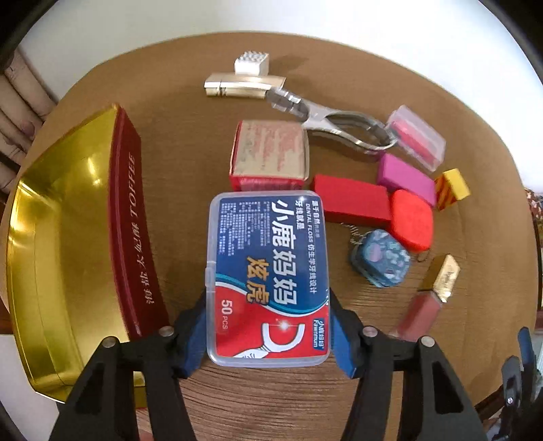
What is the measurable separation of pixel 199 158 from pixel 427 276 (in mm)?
236

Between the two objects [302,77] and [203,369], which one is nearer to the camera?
[203,369]

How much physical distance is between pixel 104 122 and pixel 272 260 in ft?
0.690

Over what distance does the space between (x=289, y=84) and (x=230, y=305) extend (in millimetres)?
243

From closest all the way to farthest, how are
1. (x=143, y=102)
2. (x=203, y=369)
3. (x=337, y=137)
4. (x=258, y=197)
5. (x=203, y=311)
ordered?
(x=203, y=311) → (x=258, y=197) → (x=203, y=369) → (x=337, y=137) → (x=143, y=102)

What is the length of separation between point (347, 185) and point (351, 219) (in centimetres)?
2.6

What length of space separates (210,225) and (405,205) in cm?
14.9

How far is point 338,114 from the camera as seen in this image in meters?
0.165

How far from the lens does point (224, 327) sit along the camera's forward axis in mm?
92

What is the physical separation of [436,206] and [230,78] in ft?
0.856

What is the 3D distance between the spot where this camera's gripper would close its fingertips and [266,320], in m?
0.039

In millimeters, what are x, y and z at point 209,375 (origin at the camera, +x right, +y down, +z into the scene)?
(-46, 111, 131)

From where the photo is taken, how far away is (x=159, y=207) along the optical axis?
164 millimetres

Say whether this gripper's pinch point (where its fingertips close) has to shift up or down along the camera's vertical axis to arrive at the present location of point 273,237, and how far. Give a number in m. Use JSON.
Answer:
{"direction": "up", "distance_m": 0.032}

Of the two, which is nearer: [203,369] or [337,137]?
[203,369]

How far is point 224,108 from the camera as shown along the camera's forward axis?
0.192 metres

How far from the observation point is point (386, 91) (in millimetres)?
213

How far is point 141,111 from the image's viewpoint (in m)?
0.196

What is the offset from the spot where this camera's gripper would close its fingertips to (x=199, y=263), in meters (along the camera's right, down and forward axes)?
(-0.053, -0.011, 0.022)

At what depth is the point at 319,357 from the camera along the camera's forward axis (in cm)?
8.6

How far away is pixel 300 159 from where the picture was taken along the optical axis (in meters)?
0.118

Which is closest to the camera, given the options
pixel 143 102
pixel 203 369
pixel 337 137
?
pixel 203 369

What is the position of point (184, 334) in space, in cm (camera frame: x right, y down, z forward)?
(-3.4, 4.2, 7.3)

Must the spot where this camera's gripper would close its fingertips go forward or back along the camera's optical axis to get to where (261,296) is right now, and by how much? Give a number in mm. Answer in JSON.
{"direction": "back", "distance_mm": 35}

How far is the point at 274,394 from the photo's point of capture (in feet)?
0.420

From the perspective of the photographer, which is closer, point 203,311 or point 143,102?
point 203,311

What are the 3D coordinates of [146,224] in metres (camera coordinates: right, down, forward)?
(-0.105, -0.007, 0.157)
